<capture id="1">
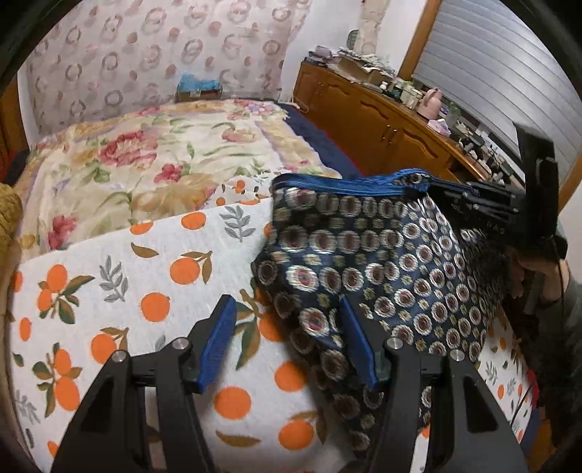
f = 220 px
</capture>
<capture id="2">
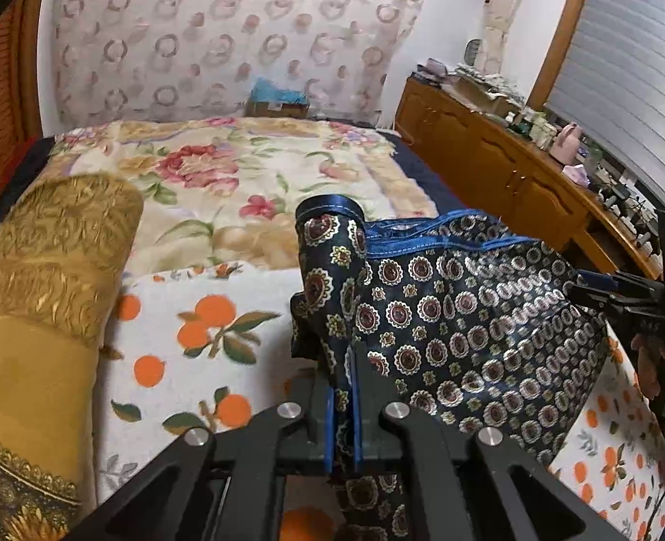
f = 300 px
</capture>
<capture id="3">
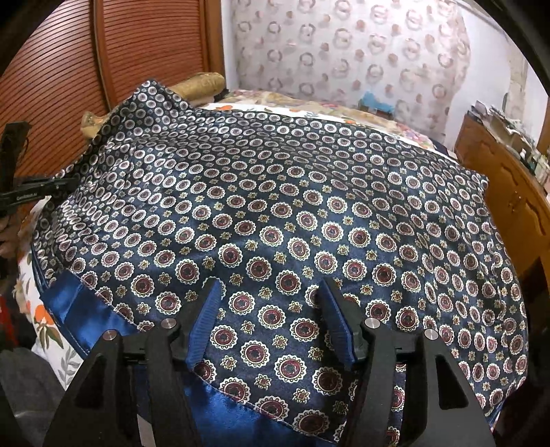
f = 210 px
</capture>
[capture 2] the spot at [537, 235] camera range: 114.4 centimeters.
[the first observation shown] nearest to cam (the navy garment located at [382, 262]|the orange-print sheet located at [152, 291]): The orange-print sheet.
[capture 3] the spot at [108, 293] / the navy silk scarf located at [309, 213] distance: 15.4 centimeters.
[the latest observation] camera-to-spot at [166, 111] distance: 29.0 centimeters.
